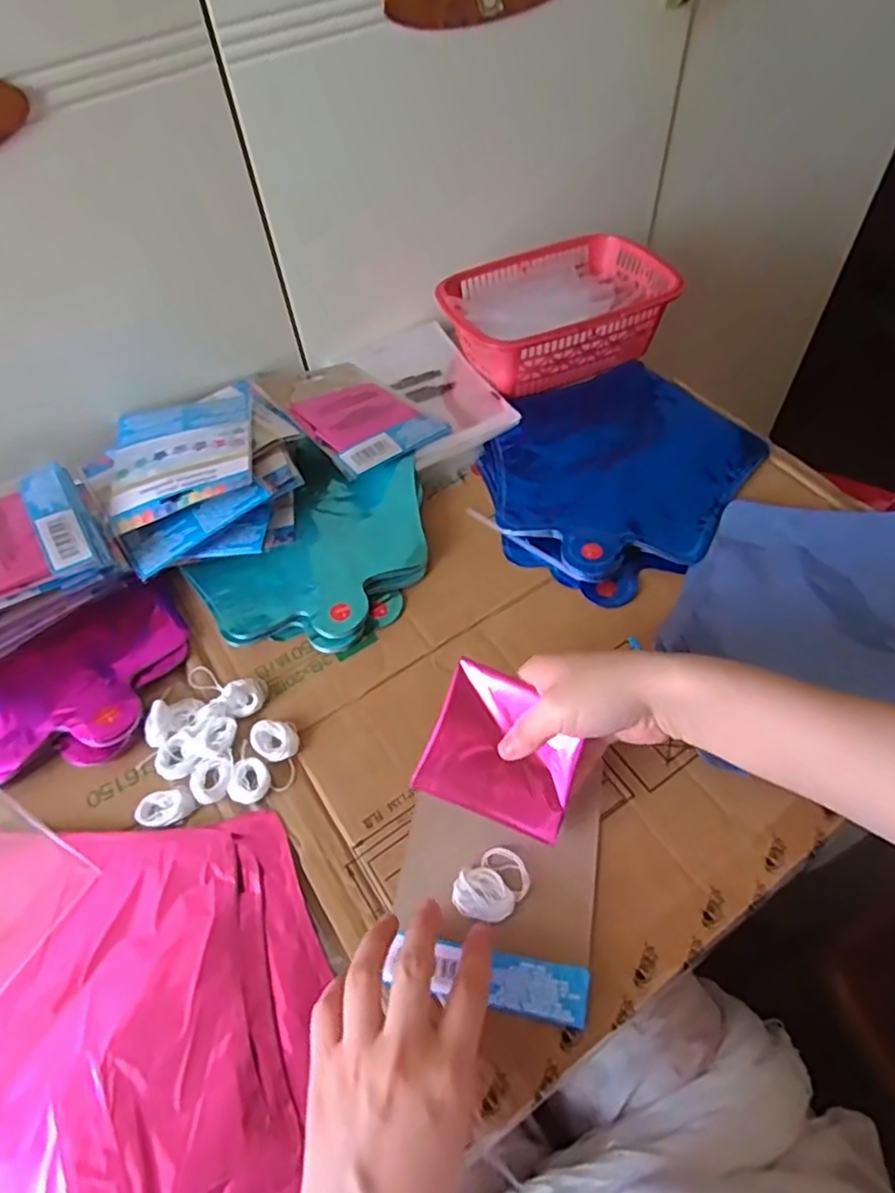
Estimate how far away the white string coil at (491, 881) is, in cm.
37.9
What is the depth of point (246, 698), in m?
0.45
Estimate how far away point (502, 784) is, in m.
0.39
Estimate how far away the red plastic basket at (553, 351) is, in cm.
64.1
